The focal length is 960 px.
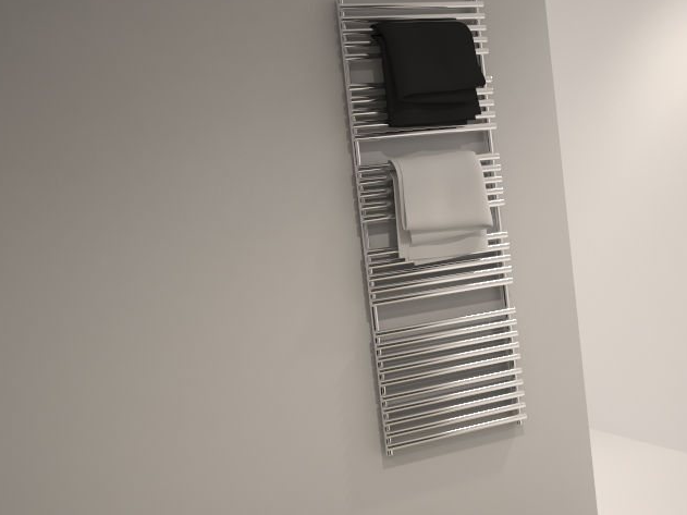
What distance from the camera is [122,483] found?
2447 mm

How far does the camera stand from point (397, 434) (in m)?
2.73

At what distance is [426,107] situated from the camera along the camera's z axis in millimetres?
2711

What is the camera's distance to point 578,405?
3.05m

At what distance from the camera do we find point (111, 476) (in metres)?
2.44

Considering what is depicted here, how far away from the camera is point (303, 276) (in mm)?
2649

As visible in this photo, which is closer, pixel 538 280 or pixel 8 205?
pixel 8 205

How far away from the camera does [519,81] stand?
2944 mm

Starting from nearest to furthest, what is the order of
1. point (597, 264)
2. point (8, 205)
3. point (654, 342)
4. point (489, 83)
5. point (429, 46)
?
point (8, 205) → point (429, 46) → point (489, 83) → point (654, 342) → point (597, 264)

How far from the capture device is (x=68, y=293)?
2.38 metres

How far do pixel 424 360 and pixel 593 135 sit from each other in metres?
2.46

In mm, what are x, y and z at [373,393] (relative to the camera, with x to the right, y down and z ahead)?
(86, 385, 2743)

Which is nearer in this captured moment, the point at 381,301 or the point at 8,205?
the point at 8,205

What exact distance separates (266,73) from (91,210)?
1.96 ft

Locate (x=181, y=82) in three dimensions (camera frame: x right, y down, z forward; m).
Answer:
(-0.42, -0.46, 2.50)

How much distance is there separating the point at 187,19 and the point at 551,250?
4.29 ft

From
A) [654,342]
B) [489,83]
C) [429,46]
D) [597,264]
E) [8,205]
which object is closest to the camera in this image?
[8,205]

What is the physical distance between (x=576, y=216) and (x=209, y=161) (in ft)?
9.64

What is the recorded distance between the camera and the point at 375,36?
2696 mm

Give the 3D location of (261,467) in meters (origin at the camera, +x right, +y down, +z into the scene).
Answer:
(-0.22, 0.56, 2.60)

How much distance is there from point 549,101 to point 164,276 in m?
1.32

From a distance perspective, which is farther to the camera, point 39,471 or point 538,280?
point 538,280

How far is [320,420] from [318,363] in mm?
160
